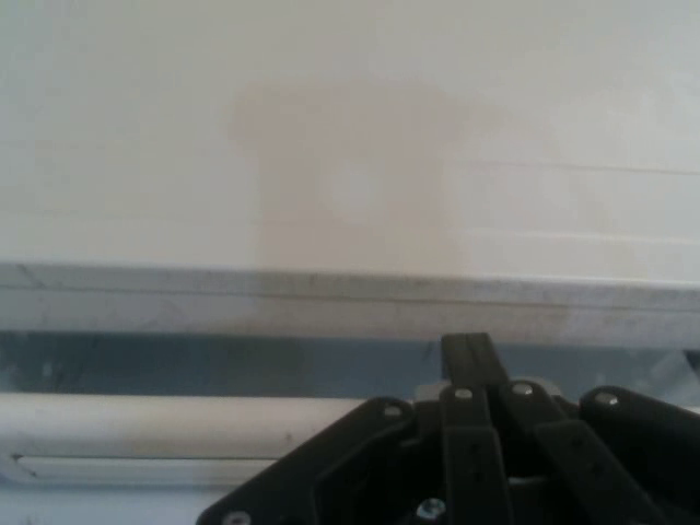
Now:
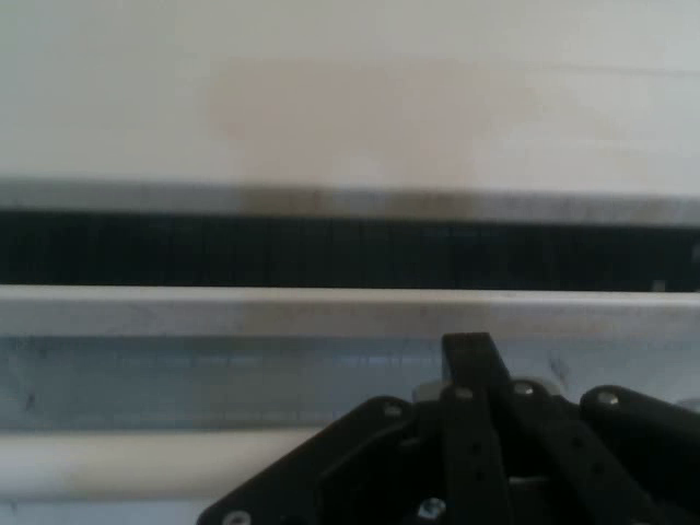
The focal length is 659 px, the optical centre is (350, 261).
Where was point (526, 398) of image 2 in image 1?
on the gripper
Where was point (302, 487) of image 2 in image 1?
on the gripper
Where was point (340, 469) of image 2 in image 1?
on the gripper
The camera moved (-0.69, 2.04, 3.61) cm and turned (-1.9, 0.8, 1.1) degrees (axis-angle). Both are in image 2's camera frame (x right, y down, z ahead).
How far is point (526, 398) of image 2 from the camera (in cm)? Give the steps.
Match in image 1: it moves with the camera, so can't triangulate
Depth ≈ 13.3 cm
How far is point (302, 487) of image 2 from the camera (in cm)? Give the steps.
Match in image 1: it moves with the camera, so can't triangulate
Depth ≈ 10.7 cm
